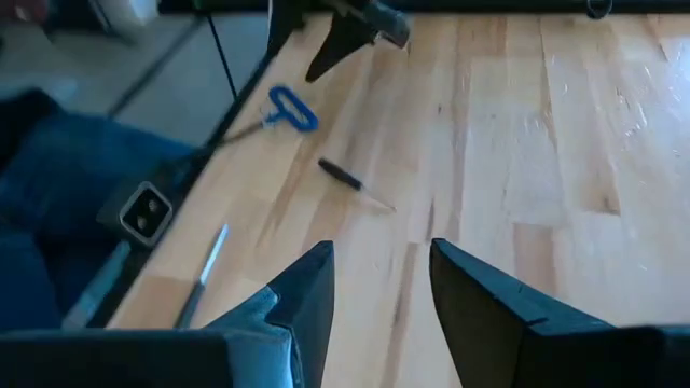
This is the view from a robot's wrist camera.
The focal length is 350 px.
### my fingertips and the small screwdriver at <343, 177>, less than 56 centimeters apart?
Yes.

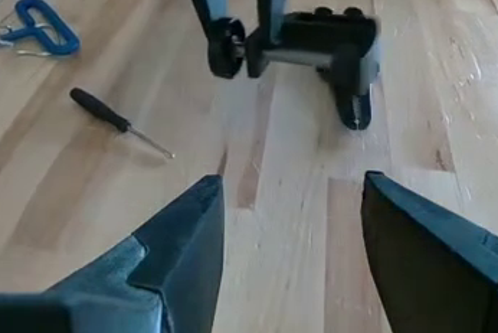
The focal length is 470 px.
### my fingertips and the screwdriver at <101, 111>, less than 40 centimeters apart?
Yes.

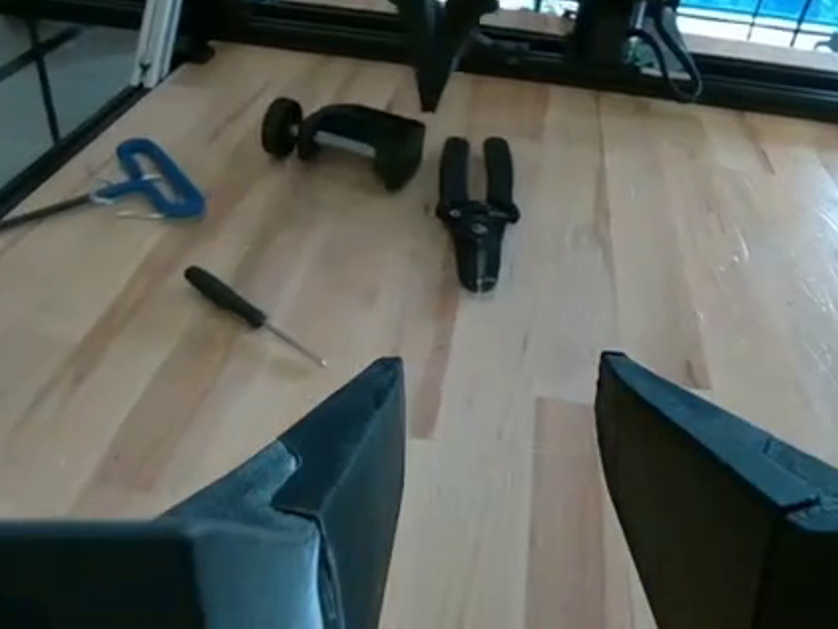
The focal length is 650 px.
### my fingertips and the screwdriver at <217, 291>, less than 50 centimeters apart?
Yes.

